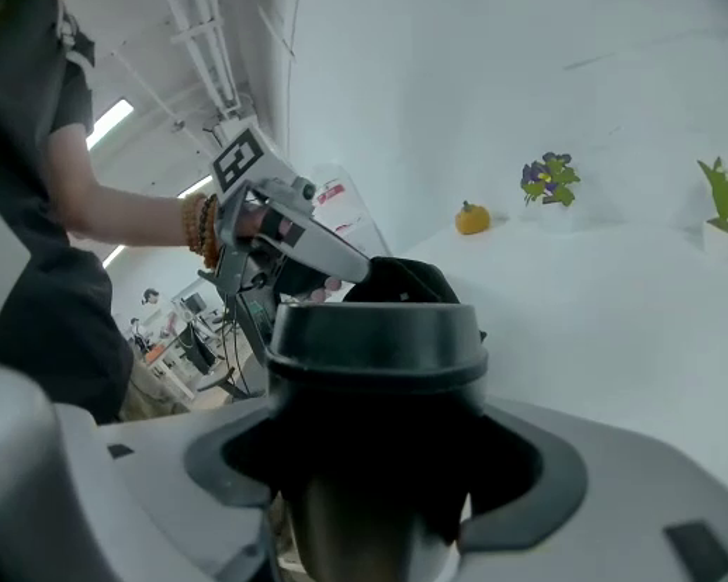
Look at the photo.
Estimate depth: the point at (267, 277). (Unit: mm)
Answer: That's 225 mm.
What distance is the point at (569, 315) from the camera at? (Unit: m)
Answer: Its depth is about 0.184 m.
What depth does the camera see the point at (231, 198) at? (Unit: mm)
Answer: Roughly 161 mm.
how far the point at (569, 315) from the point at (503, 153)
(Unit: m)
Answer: About 0.453 m, straight-line.
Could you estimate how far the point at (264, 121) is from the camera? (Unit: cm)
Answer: Close to 277.6 cm.
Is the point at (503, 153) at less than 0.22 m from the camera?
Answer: Nope
